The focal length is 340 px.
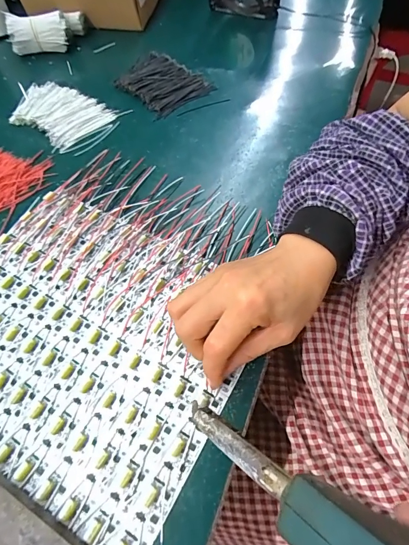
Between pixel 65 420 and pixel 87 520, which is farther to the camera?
pixel 65 420

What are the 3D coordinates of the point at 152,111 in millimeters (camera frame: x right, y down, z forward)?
(-74, -228, 470)

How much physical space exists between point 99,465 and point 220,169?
319mm

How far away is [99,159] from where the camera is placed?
0.43m

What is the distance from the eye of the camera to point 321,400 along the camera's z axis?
1.112 ft

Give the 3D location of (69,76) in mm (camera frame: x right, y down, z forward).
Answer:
(-219, -320, 541)

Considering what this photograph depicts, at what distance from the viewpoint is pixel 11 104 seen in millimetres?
501

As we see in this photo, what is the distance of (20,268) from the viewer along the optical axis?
349 millimetres

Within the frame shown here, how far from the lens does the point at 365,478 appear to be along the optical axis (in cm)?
31.6

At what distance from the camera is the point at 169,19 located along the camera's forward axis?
59.9 centimetres

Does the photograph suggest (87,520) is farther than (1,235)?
No

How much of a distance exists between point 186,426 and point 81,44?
0.65 meters

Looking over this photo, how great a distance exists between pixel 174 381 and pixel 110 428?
0.06 metres

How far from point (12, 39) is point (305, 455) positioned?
0.72m

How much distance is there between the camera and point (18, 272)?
1.142 feet

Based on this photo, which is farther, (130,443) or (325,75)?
(325,75)

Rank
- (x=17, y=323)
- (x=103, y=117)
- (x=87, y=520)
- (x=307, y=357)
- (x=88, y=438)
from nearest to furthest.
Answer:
(x=87, y=520) → (x=88, y=438) → (x=17, y=323) → (x=307, y=357) → (x=103, y=117)

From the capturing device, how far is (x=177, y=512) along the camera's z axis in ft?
0.79

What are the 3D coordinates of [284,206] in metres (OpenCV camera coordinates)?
(0.076, -0.063, 0.317)

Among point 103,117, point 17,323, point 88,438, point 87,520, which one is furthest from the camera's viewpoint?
point 103,117

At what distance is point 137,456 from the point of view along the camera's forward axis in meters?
0.26

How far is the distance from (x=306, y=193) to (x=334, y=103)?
250 mm

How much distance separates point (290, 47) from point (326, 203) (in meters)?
0.40
